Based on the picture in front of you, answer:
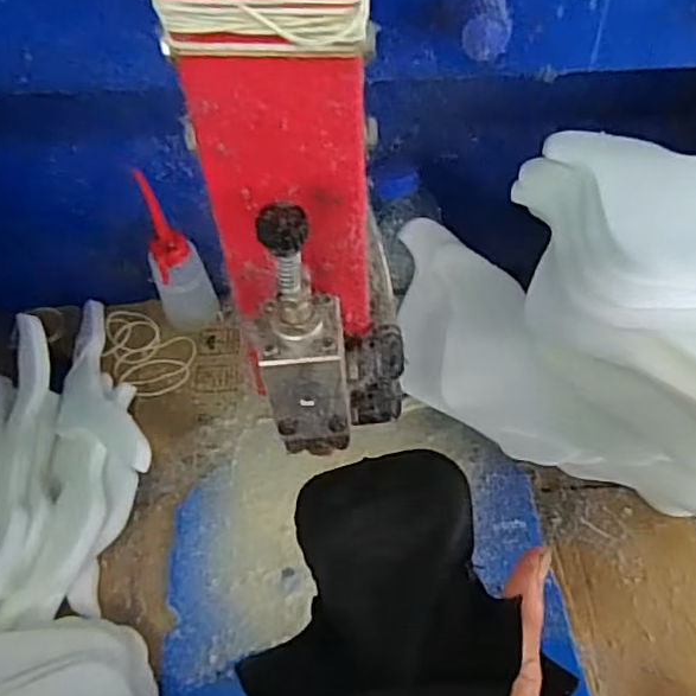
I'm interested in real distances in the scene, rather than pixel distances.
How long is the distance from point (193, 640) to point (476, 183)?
17.21 inches

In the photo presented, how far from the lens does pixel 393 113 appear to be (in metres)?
0.587

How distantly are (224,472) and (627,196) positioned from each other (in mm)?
388

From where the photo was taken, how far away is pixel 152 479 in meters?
0.609

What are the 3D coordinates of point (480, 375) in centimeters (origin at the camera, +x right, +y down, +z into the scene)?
(11.5, 2.4, 59.1)

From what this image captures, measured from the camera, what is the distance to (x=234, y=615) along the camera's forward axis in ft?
1.755

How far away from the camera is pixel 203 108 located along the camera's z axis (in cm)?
24.0

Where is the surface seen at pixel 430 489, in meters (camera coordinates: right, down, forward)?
(0.047, 0.077, 0.379)

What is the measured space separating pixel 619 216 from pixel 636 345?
0.091 m

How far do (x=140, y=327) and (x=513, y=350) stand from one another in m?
0.368

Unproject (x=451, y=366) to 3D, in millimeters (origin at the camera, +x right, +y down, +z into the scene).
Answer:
(90, 17, 594)

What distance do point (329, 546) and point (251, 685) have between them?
80 millimetres

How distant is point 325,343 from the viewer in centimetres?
29.2

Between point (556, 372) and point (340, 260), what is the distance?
29.0cm

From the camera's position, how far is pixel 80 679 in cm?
47.0

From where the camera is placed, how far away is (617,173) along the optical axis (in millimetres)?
501

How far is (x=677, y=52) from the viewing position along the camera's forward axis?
0.439 metres

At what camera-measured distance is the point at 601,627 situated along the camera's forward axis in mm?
517
